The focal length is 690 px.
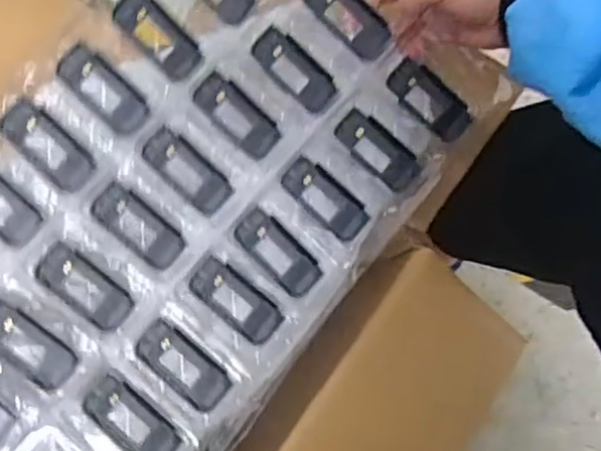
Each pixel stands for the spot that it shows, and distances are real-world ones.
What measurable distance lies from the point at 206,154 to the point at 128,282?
4.63 inches

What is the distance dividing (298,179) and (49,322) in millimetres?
221

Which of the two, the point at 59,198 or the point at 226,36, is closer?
the point at 59,198

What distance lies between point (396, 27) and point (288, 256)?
0.21m

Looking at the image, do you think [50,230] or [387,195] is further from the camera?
[387,195]

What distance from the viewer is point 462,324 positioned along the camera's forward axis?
0.71m

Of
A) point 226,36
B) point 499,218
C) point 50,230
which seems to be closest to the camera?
point 50,230

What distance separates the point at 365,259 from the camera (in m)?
0.55

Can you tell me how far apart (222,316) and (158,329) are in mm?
49

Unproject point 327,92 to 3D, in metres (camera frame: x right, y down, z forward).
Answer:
(0.019, -0.106, 0.564)

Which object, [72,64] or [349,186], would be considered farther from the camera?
[349,186]

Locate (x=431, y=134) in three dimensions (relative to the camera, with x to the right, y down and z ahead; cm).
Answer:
(10.2, -7.3, 58.0)

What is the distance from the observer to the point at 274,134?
546mm

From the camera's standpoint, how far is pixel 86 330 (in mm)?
481

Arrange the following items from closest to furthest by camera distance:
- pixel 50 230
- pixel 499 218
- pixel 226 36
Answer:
pixel 50 230 < pixel 226 36 < pixel 499 218

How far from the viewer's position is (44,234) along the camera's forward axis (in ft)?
1.58

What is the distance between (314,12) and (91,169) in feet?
0.71

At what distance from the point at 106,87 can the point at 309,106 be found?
0.536ft

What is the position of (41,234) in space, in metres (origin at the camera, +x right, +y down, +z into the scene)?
(-0.188, 0.006, 0.480)

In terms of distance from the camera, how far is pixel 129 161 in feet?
1.65

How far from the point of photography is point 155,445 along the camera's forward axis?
0.48m

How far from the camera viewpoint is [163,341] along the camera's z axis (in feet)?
1.63

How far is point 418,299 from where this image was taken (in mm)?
682
